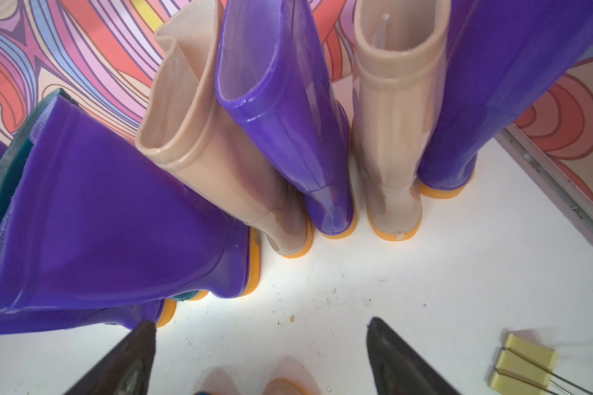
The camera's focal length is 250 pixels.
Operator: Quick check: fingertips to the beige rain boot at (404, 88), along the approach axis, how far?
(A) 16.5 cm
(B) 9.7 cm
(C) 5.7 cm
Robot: C
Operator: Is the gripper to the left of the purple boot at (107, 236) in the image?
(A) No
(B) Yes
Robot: A
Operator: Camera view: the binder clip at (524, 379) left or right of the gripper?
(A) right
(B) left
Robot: A
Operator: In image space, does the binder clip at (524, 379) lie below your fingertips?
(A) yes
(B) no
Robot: A
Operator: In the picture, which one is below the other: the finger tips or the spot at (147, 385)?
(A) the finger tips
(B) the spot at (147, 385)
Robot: B
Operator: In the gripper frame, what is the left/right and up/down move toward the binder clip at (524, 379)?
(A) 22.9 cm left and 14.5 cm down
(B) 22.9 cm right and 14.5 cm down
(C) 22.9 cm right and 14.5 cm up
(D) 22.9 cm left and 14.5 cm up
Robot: B
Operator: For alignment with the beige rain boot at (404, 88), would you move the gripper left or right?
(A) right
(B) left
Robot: A
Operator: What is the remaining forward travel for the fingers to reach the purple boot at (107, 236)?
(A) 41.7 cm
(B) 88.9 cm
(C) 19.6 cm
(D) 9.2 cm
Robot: D
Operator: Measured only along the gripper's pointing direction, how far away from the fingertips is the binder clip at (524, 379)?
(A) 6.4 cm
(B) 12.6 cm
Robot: A
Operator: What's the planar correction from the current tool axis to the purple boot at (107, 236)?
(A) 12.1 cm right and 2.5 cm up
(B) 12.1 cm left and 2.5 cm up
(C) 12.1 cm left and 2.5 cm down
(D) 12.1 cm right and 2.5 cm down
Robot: C
